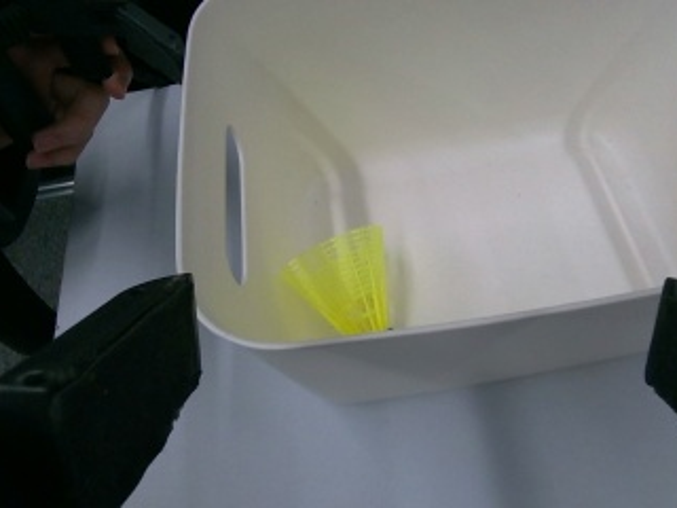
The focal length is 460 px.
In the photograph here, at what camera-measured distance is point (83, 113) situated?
10.85 inches

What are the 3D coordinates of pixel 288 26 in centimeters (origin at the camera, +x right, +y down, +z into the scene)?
(-2.5, -11.8, 24.0)

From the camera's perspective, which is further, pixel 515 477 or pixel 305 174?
pixel 305 174

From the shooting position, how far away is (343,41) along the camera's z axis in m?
0.256

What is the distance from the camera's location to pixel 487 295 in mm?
281

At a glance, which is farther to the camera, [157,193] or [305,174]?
[157,193]

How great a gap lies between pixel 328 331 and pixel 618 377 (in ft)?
0.551

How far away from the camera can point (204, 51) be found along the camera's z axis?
208 mm

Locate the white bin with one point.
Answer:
(477, 350)

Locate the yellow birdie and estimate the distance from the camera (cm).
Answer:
(345,280), 25.8 cm

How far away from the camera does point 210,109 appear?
20.6 centimetres

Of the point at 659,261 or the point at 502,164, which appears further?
the point at 502,164

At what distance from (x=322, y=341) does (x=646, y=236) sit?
0.823 feet

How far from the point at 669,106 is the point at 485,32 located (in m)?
0.118

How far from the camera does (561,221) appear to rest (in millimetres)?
294

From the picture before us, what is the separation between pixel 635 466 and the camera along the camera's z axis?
9.05 inches

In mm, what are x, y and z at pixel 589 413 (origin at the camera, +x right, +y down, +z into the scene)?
(140, 89, 245)

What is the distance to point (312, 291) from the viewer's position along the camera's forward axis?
25.0 cm
